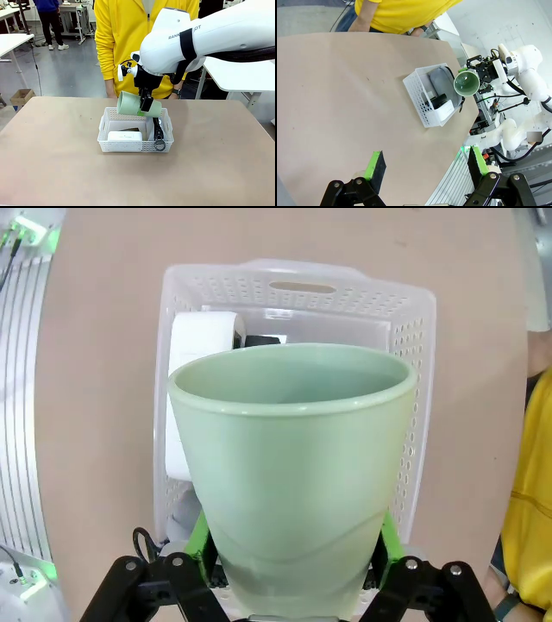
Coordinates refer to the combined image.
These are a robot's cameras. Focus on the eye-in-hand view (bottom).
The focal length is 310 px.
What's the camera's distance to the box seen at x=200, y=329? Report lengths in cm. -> 21.5 cm.
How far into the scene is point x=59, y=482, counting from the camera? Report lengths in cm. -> 34.2 cm.
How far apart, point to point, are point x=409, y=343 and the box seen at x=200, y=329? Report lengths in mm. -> 172 mm.
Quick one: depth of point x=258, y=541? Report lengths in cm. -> 8.5 cm.
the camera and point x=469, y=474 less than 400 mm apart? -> Yes.
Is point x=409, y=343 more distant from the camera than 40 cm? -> No.
